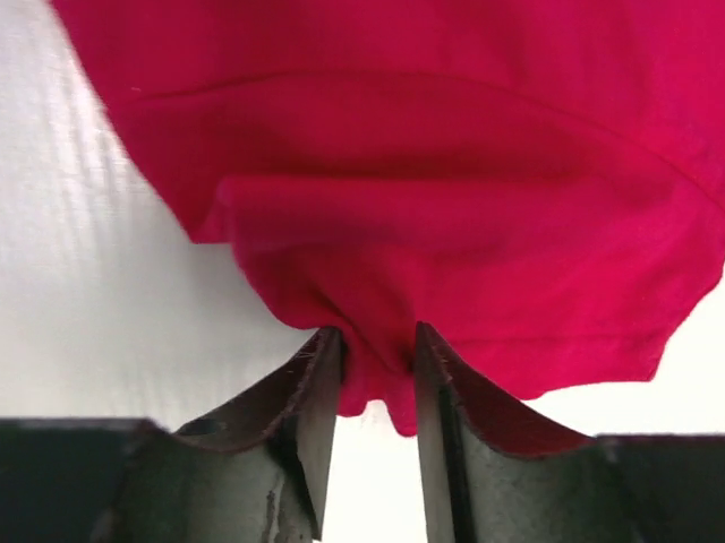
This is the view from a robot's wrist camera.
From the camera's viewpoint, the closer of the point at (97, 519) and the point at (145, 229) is the point at (97, 519).
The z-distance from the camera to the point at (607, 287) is 16.6 centimeters.
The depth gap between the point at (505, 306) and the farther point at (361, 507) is 3.5 centimeters.
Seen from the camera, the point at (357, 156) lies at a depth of 13.2 centimeters.
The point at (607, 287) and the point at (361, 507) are 12.5 centimeters apart.
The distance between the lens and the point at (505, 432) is 7.0 centimeters.
